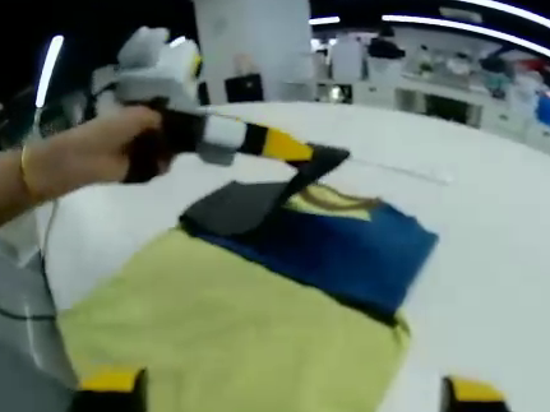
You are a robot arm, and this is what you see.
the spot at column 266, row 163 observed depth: 57.8 centimetres
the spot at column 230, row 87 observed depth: 271.6 centimetres
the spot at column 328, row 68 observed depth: 245.4 centimetres
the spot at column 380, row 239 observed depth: 30.7 centimetres
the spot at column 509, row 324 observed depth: 17.1 centimetres
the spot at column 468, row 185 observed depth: 41.7 centimetres
